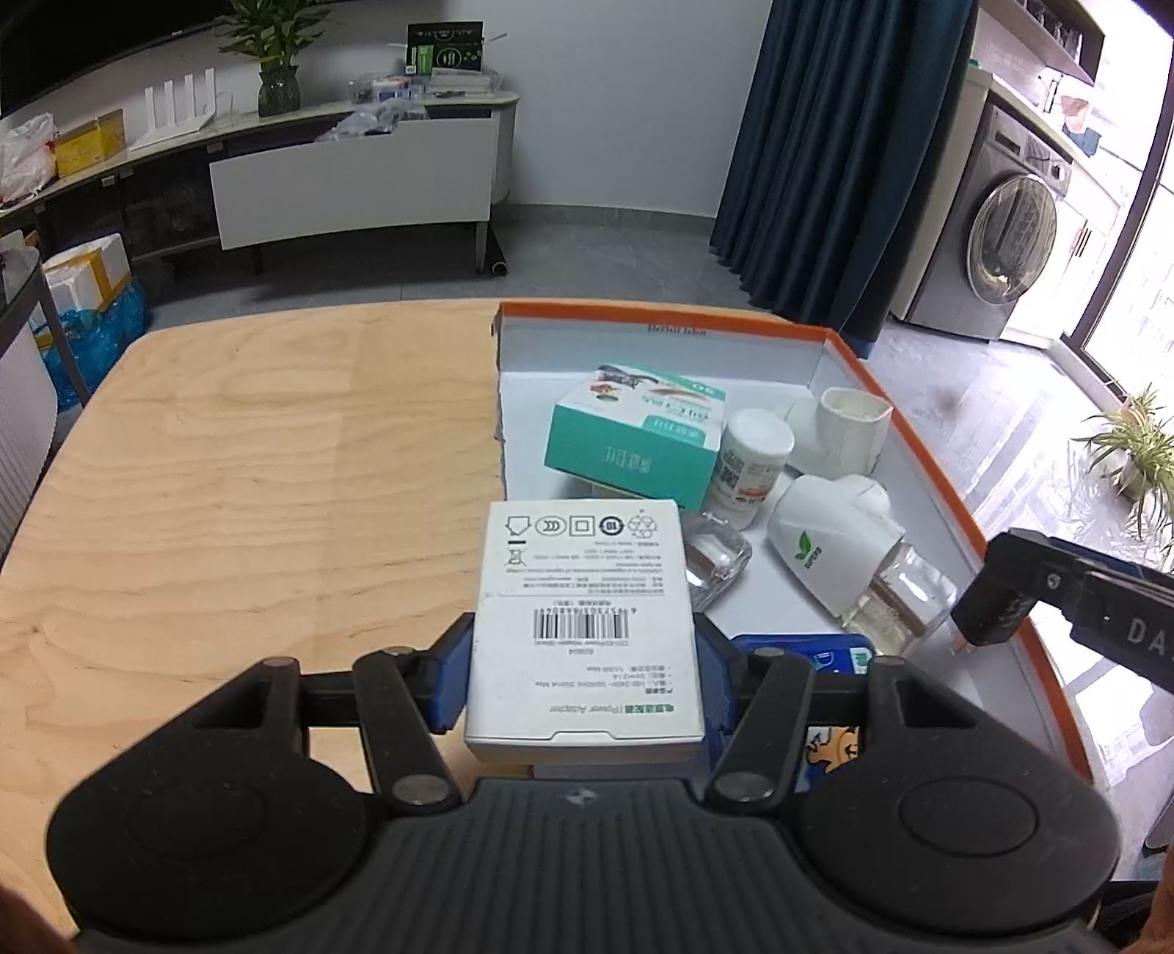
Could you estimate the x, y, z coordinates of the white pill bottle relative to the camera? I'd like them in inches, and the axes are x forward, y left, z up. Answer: 9.2, -2.9, 0.7
